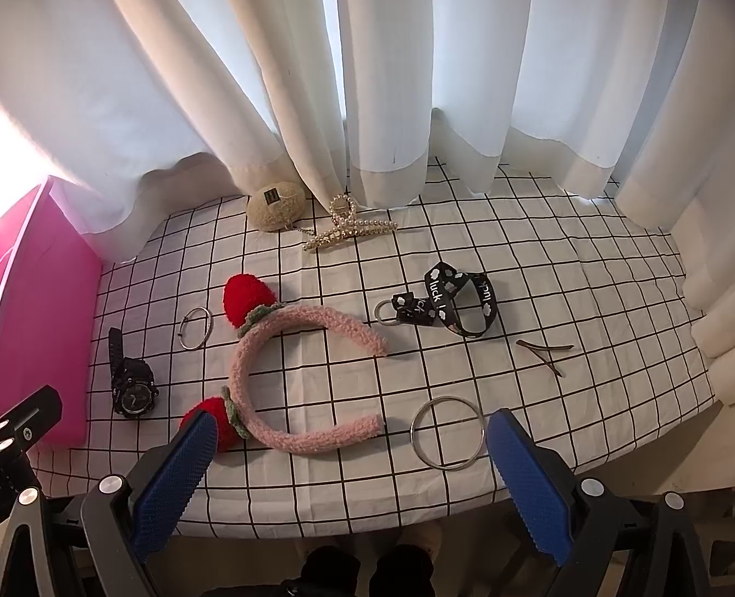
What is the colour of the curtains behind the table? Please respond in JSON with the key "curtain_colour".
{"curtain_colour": "white"}

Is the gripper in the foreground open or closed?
The gripper is open.

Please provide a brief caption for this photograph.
Assorted accessories on a grid-patterned tablecloth

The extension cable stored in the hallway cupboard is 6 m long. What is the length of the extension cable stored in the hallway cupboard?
6 m

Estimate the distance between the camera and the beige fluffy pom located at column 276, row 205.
Roughly 387 mm from the viewpoint.

